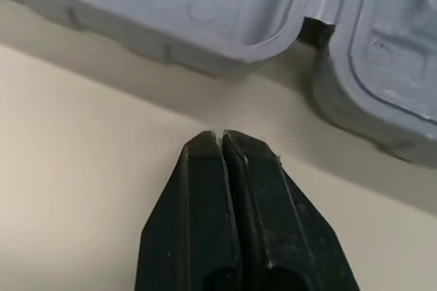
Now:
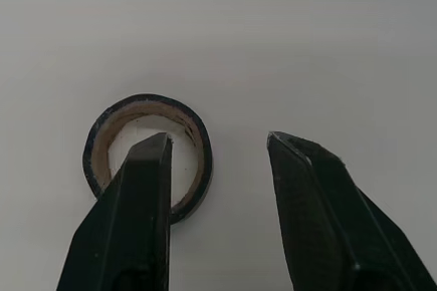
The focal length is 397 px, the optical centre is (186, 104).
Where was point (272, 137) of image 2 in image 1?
on the gripper
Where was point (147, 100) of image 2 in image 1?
out of view
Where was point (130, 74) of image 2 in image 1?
out of view
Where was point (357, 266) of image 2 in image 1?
on the gripper
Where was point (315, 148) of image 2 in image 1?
on the gripper
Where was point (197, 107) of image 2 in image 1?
out of view
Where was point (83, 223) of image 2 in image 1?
on the gripper
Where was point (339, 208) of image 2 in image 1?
on the gripper
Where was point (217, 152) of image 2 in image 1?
out of view
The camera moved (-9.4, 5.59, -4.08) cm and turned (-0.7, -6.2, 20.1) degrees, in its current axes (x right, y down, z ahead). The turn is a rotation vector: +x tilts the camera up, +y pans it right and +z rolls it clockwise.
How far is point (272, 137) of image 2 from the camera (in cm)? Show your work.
In image 1: it moves with the camera, so can't triangulate
Estimated depth ≈ 9.6 cm
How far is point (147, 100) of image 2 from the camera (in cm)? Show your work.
In image 1: out of view, so can't triangulate
Estimated depth ≈ 12.9 cm
